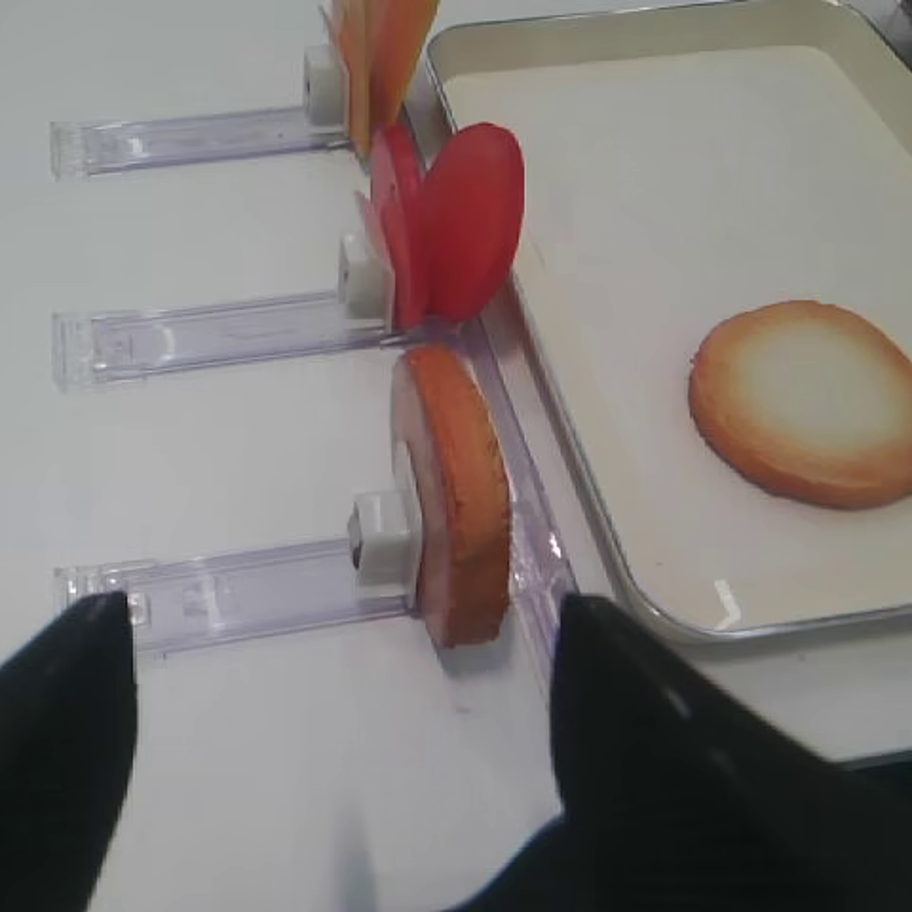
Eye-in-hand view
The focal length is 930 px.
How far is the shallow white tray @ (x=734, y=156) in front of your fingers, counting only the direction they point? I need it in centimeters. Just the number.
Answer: 39.7
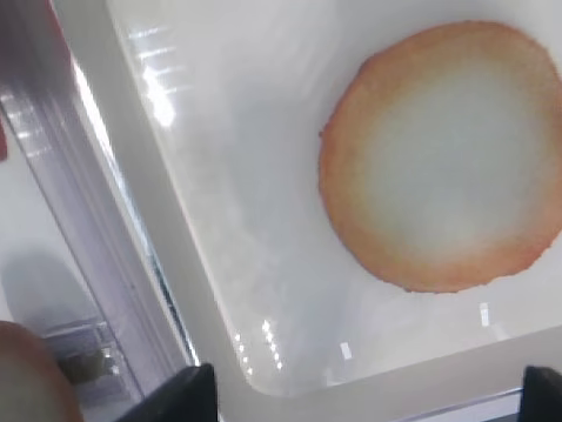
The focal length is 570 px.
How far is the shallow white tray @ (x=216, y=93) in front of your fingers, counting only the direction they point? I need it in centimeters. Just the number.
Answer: 10.2
